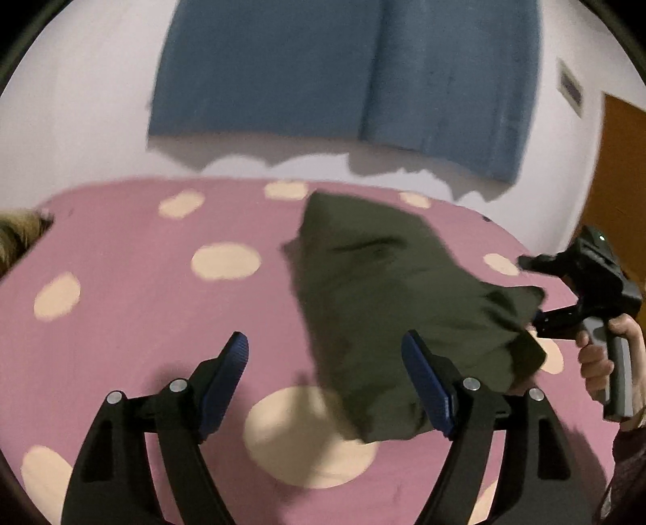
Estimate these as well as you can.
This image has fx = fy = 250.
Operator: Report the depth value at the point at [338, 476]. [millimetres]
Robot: 137 millimetres
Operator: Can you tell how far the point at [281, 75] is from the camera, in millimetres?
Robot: 531 millimetres
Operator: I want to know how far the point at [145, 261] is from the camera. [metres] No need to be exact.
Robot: 0.31 metres
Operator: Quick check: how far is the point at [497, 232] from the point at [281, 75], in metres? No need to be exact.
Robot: 0.82 metres
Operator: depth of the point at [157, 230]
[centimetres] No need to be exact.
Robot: 37 centimetres
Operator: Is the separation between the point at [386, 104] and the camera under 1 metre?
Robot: Yes
